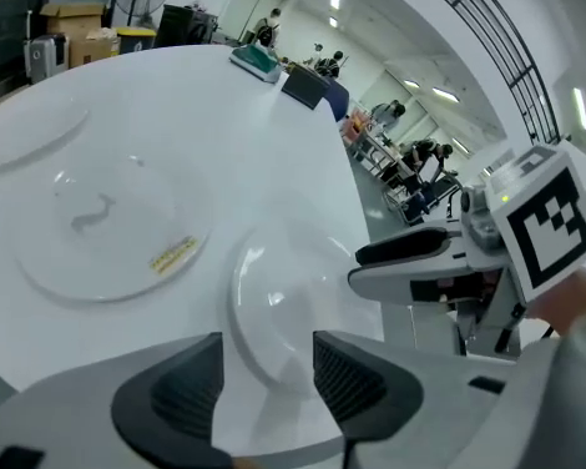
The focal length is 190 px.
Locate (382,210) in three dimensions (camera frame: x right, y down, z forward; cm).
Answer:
(130.3, -35.9, 267.6)

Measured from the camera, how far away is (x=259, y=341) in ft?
0.402

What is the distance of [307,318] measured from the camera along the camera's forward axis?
0.159m

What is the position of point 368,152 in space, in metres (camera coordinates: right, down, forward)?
(1.397, -1.491, 3.275)

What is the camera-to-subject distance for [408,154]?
3.025 metres

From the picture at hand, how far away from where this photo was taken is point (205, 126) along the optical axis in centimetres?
21.7

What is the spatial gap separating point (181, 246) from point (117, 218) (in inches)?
2.08

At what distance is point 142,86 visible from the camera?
0.639 ft

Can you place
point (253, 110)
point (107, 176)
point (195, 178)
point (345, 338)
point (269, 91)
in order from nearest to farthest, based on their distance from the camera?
point (345, 338)
point (107, 176)
point (195, 178)
point (253, 110)
point (269, 91)

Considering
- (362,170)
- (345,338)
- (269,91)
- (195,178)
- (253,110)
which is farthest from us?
(362,170)

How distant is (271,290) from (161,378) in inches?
4.51

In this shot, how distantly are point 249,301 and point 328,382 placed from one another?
81mm

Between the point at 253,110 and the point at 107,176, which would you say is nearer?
the point at 107,176

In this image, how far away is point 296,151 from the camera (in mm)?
316

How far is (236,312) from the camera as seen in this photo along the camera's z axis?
0.408 feet

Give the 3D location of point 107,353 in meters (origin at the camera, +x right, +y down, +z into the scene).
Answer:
(-0.101, 0.067, 0.064)

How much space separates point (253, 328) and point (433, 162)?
3474 millimetres

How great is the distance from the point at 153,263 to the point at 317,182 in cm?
25.3

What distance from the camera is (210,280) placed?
0.126m

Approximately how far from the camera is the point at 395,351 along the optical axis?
5.7 cm

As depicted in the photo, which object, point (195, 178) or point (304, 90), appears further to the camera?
point (304, 90)

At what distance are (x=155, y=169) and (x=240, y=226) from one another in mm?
97

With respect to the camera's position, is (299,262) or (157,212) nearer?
(157,212)
